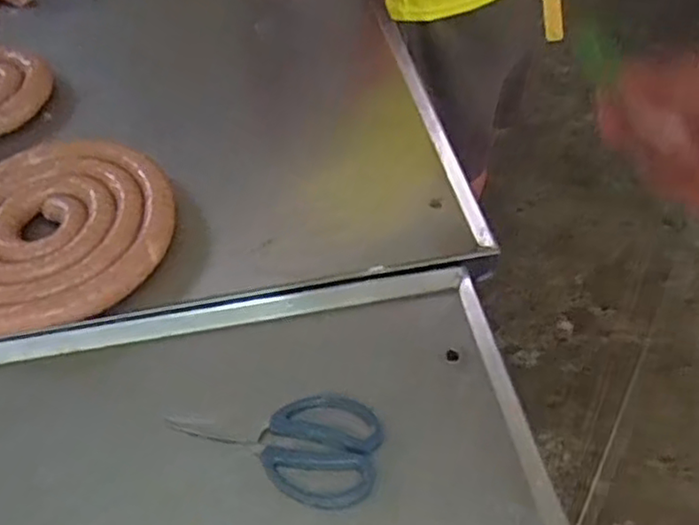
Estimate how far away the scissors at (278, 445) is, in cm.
61.5
